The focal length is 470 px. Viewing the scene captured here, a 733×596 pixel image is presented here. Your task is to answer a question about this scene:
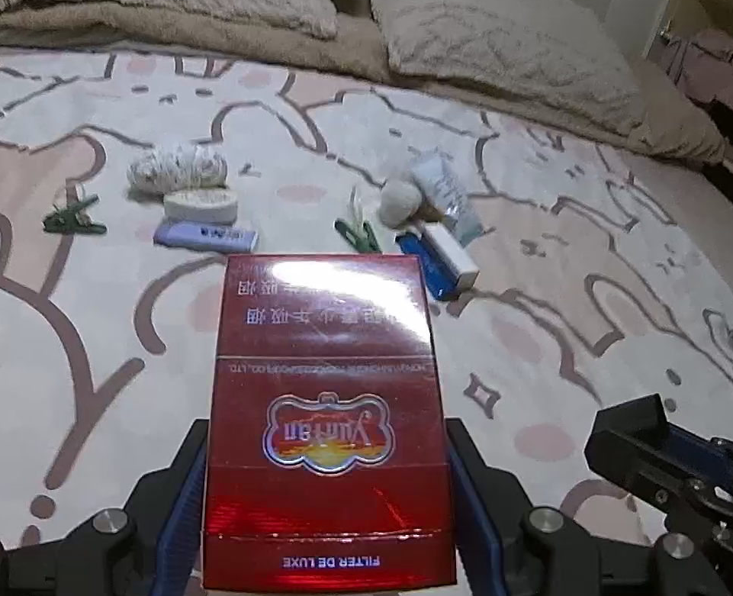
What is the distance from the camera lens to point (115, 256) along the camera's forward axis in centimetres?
29.7

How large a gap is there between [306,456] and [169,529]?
3.5 cm

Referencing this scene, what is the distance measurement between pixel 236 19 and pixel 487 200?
0.523m

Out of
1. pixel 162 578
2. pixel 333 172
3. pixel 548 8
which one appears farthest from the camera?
pixel 548 8

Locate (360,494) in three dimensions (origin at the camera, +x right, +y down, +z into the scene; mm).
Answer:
(-1, 42, 95)

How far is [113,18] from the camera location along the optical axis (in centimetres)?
58.5

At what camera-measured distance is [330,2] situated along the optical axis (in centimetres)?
78.9

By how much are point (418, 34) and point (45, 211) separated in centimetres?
72.6

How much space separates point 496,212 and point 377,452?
1.477 ft

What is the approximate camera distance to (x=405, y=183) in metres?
0.423

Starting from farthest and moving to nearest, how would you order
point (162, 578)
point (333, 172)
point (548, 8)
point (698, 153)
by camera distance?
point (698, 153) → point (548, 8) → point (333, 172) → point (162, 578)

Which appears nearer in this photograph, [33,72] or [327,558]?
[327,558]

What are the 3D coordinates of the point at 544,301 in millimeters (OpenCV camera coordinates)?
(160, 2, 401)

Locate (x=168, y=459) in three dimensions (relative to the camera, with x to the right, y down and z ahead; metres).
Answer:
(-0.094, 0.077, 0.201)

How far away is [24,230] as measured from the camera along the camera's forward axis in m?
0.287

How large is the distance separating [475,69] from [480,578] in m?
0.904

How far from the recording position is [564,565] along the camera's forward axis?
64 mm

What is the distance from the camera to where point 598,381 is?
336 millimetres

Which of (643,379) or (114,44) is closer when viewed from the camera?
(643,379)

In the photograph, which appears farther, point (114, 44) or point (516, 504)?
point (114, 44)

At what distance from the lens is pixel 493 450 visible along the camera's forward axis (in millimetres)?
258

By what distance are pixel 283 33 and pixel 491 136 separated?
1.274 ft

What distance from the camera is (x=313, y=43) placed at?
723 mm
